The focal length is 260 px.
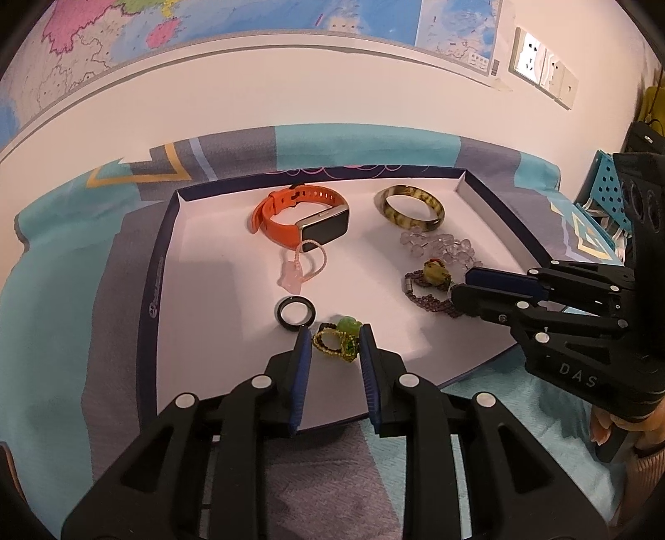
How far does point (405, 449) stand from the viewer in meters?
0.102

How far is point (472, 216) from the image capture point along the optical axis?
240mm

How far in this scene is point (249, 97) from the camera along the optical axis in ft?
0.707

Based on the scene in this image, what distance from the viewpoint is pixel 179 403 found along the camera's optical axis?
0.206 ft

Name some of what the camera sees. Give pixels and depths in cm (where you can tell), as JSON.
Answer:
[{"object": "white tray", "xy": [199, 290], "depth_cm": 14.9}, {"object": "black ring", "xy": [296, 313]}, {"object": "green beaded ring", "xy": [339, 339]}]

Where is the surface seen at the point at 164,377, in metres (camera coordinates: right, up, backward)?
(-0.087, -0.056, -0.101)

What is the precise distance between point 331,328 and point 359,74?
0.267 m

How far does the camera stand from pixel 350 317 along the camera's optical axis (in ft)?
0.467

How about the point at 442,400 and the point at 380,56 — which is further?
the point at 380,56

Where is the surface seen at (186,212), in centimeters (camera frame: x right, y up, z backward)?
(-12.5, 4.7, -18.8)

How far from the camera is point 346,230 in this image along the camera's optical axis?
0.633 feet

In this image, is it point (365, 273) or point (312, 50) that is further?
point (312, 50)

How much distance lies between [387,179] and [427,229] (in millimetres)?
66

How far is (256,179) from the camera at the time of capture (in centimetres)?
19.7

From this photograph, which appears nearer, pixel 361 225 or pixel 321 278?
pixel 321 278

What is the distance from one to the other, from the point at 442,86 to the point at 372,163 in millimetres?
153

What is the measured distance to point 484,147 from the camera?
12.65 inches

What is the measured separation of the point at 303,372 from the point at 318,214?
109 millimetres
